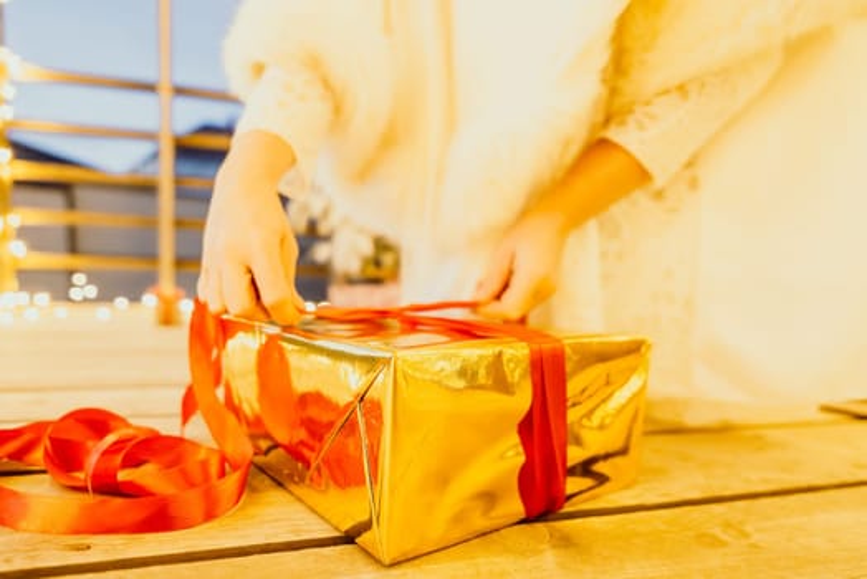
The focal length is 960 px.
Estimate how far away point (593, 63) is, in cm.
91.1
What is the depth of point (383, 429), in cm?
60.5
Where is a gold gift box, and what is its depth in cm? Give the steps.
Location: (432, 427)
Opposite edges: (237, 414), (641, 430)
Size in pixels = sqrt((641 - 237)^2 + (430 - 414)^2) = 404 px
Physical size: about 27.0 cm
Distance from the camera = focal length * physical size / size in pixels = 960 * 27.0 / 404 = 64.2 cm
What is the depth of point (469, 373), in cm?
63.1
